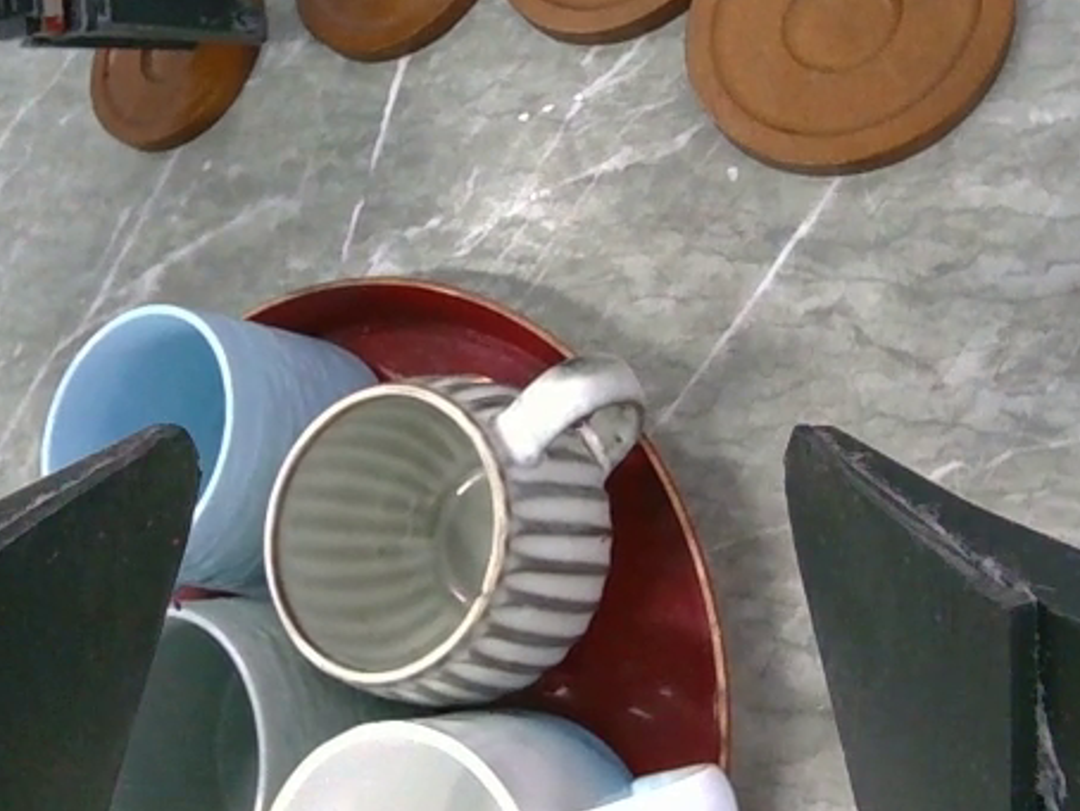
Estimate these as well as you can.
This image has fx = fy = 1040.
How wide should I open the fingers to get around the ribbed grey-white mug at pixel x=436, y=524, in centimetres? Approx. 10.5 centimetres
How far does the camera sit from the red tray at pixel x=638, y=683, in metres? Approx. 0.330 metres
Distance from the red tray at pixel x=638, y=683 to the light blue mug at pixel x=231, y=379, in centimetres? Approx. 16.3 centimetres
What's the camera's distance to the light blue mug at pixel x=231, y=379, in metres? Approx. 0.331 metres
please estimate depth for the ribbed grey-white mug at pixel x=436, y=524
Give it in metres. Approx. 0.359 metres
